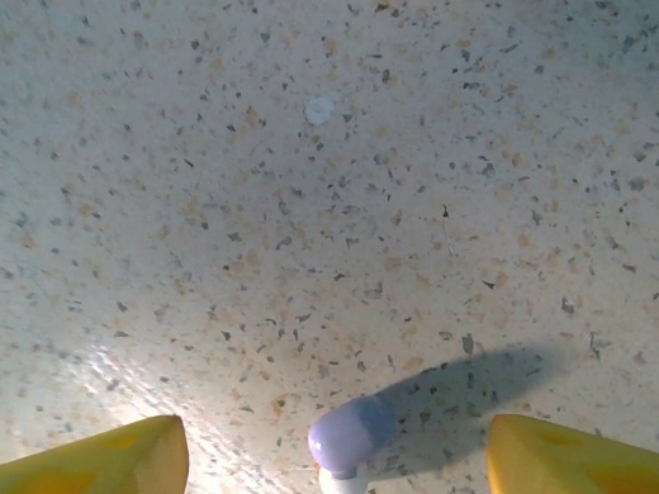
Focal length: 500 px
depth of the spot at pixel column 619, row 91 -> 4.9 inches
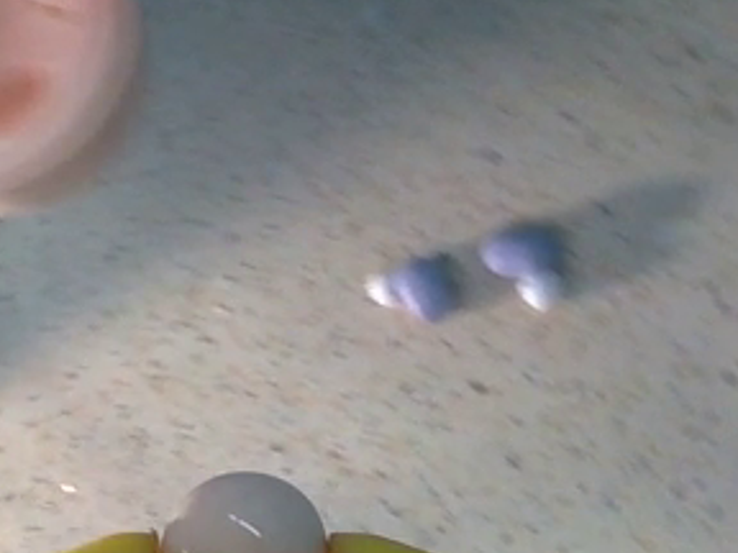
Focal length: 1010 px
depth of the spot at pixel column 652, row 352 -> 12.0 inches
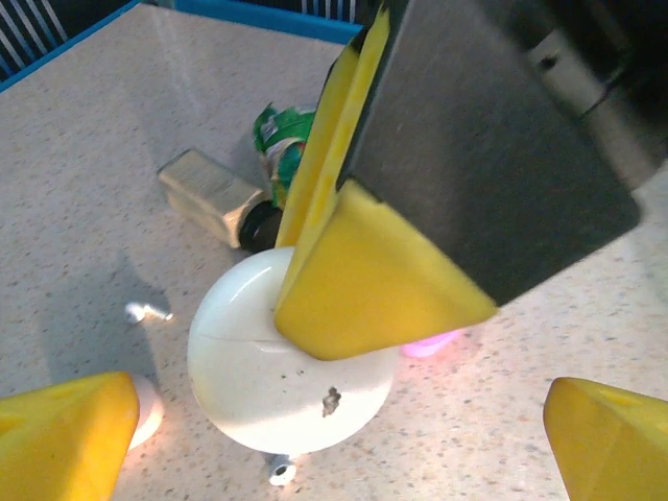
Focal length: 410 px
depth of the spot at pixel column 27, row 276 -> 12.3 inches
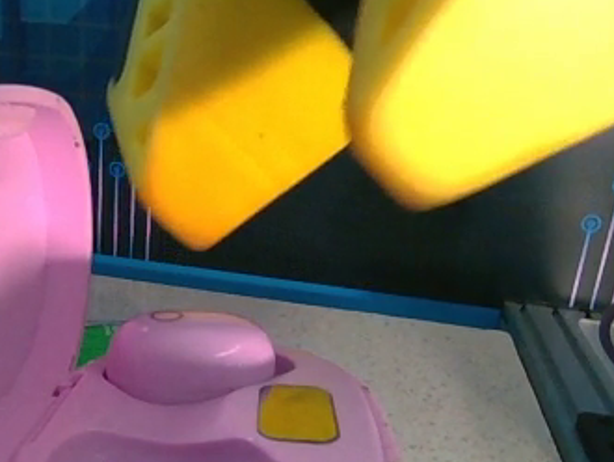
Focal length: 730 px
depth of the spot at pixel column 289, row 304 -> 26.8 inches
